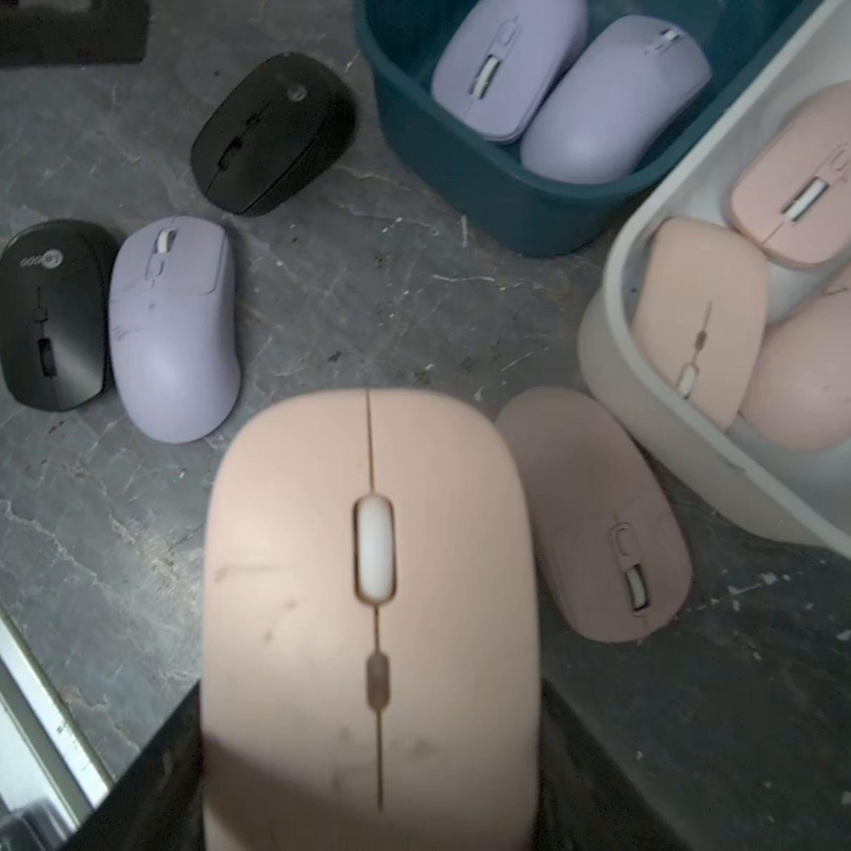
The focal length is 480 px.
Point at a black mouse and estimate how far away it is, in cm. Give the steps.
Location: (275, 134)
Edge pixels: (209, 200), (334, 74)
Size in pixels = √((334 - 209)² + (200 - 74)²) = 177 px
True size ≈ 9.1 cm
Depth = focal length · true size / size in pixels = 480 · 9.1 / 177 = 24.7 cm
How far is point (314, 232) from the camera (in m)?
0.266
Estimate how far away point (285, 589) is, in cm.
7.3
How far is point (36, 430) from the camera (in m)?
0.248
